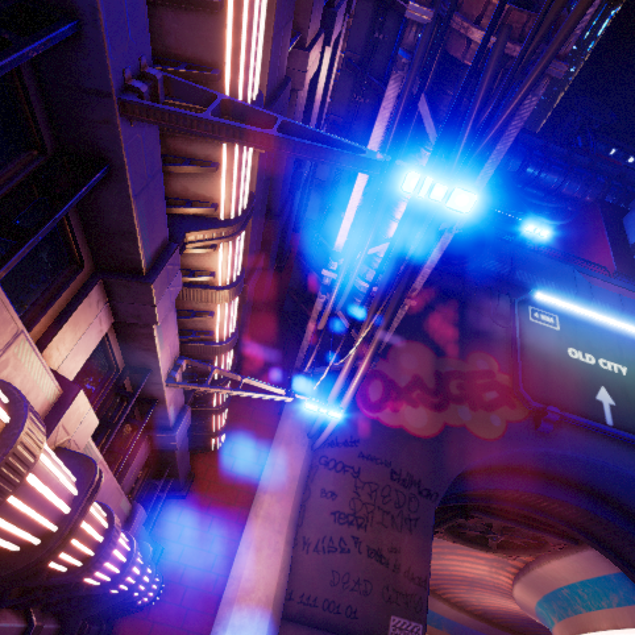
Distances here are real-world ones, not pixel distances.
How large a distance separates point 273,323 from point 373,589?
1073 centimetres

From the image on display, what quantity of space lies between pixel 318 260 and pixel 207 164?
9.85 m

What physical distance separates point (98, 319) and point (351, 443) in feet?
32.3

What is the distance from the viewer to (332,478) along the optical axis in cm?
1266

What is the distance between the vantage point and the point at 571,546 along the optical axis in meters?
19.0

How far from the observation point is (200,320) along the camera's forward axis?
8.56m

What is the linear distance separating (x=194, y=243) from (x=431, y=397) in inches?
448

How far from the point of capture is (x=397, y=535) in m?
12.0

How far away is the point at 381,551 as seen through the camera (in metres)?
11.7

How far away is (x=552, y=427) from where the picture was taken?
15108 mm

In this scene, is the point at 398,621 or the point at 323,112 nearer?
the point at 398,621

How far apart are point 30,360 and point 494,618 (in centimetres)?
5529

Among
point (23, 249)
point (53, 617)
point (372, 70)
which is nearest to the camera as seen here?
point (23, 249)

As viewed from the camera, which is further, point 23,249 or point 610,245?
point 610,245

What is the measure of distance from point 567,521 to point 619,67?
6315cm

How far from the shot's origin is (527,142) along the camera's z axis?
1598 inches

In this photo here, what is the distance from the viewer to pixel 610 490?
16355 mm

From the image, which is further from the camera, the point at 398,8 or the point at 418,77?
the point at 398,8

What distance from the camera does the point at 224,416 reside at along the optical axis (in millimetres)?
12939

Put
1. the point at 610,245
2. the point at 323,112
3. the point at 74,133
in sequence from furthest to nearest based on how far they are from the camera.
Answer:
1. the point at 610,245
2. the point at 323,112
3. the point at 74,133

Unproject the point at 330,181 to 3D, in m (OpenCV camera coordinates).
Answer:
(0.40, -4.07, 13.04)

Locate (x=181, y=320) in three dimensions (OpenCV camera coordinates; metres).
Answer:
(-2.57, 0.10, 8.13)

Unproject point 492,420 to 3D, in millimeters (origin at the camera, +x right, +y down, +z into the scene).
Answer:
(6490, 3877, 15158)
